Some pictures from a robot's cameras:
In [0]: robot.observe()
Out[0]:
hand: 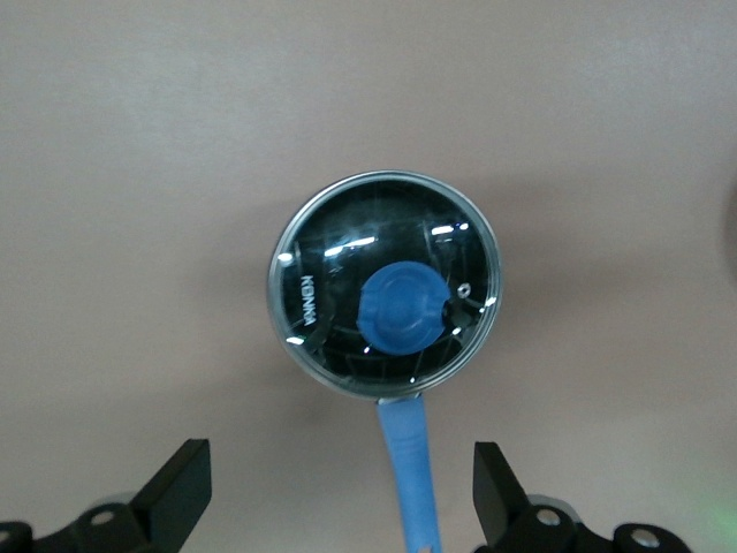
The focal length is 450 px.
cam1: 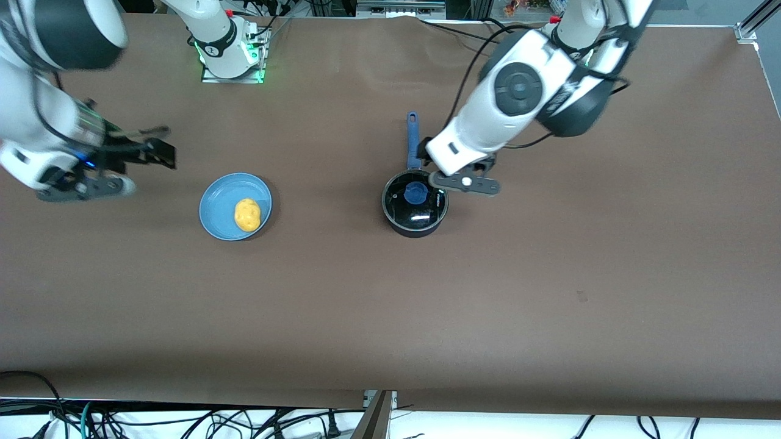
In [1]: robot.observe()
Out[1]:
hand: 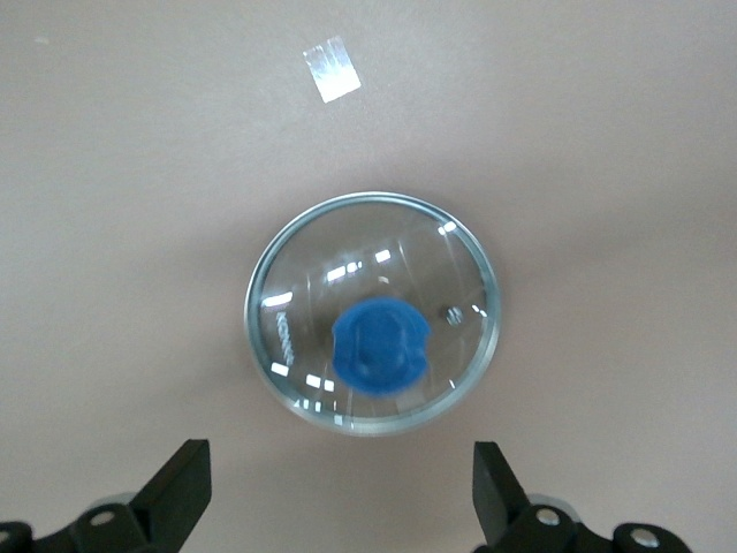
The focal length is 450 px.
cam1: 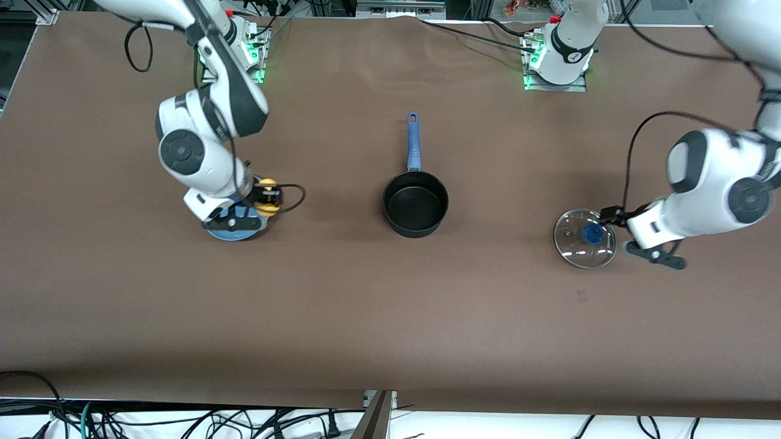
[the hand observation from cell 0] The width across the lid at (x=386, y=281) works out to 7 in.
